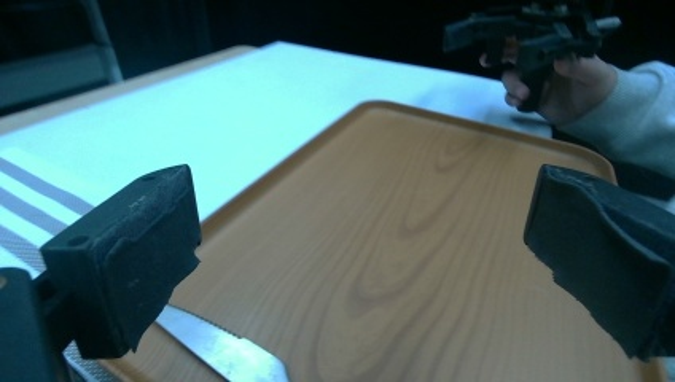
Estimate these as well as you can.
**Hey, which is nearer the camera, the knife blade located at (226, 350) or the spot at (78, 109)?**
The knife blade located at (226, 350).

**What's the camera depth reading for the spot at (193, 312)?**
19.2 centimetres.

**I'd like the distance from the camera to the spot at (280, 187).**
29.2 centimetres.

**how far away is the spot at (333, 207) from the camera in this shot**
27.4 centimetres.

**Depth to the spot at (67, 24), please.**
137.7 centimetres.

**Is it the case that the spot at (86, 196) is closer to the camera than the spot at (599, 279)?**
No.

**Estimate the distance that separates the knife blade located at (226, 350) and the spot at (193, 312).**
3.3 centimetres.

